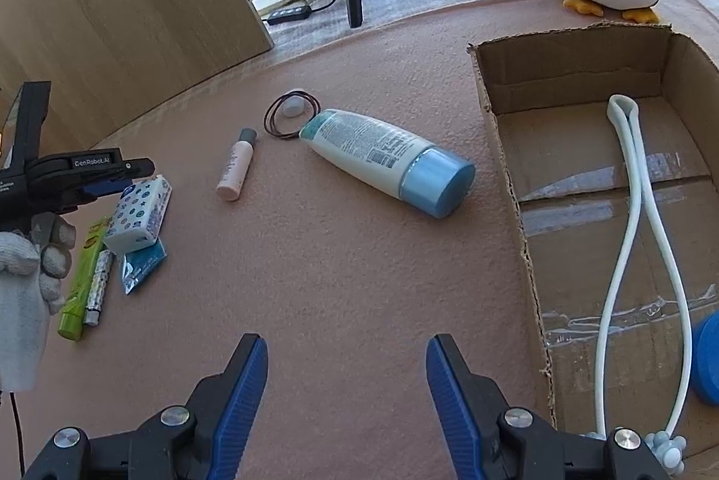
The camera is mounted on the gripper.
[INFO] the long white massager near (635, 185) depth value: 15.9 cm
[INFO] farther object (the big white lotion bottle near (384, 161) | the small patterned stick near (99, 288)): The small patterned stick
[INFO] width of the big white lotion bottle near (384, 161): 4.3 cm
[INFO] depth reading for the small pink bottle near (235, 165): 30.6 cm
